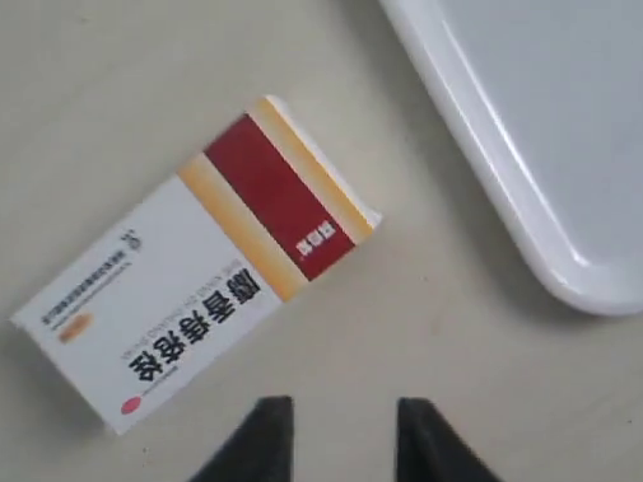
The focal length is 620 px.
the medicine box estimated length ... 13 centimeters
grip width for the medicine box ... 6 centimeters
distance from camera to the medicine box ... 22 centimeters
